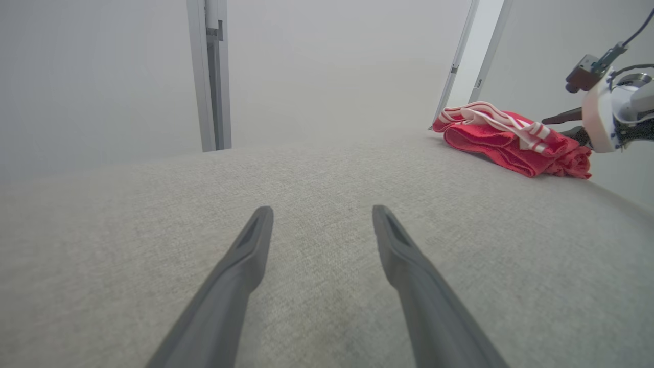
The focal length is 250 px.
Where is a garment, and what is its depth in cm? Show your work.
Location: (491, 132)
Endpoints: (440, 113), (587, 170)
Apparent size = √((587 - 440)² + (170 - 113)²) = 158 px
Real size ≈ 21.0 cm
Depth = focal length × real size / apparent size = 250 × 21.0 / 158 = 33.2 cm
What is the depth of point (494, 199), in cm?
23.5
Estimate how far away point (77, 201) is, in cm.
16.1
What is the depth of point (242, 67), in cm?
51.6
